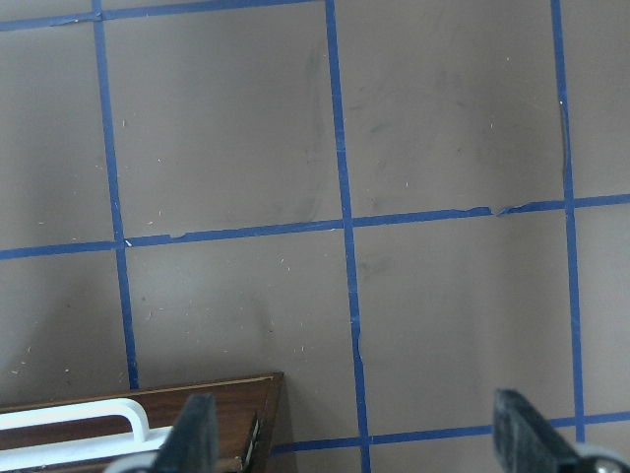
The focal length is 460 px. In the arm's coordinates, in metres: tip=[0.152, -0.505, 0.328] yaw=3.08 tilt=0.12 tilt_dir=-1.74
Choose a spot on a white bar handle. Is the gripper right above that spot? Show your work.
White bar handle: at (125, 408)
Where the gripper would land: (327, 295)
Gap right in the image: about -0.168 m
Gap up in the image: about -0.072 m
Image right, in the arm's axes = (cos(yaw), sin(yaw)) = (cos(3.08), sin(3.08)) = (-0.998, 0.062)
Image up, in the arm's axes = (-sin(yaw), cos(yaw)) = (-0.062, -0.998)
Move = gap right * image right + gap up * image up = -0.168 * (-0.998, 0.062) + (-0.072) * (-0.062, -0.998) = (0.172, 0.061) m
New position = tip + move = (0.152, -0.505) + (0.172, 0.061) = (0.324, -0.444) m
Distance to move = sqrt(0.172^2 + 0.061^2) = 0.182 m
Lined up (within 0.02 m)? 0.182 >= 0.02, so no
